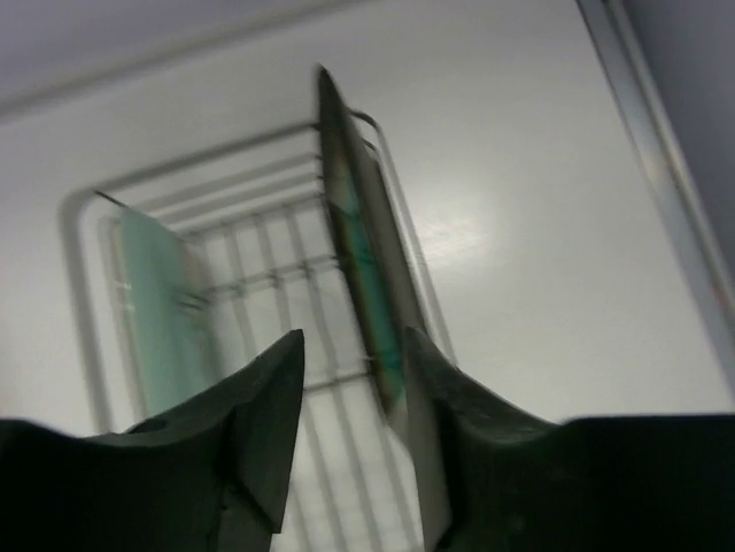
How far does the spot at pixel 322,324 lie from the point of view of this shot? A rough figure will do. approximately 43 centimeters
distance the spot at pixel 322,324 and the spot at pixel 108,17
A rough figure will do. approximately 36 centimeters
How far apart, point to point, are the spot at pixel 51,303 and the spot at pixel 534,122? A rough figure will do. approximately 51 centimeters
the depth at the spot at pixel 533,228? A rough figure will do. approximately 43 centimeters
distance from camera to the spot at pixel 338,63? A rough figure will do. approximately 47 centimeters
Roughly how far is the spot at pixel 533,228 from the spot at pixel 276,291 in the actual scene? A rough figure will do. approximately 25 centimeters
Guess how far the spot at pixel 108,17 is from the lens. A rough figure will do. approximately 43 centimeters
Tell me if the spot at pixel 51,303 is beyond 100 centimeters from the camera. no
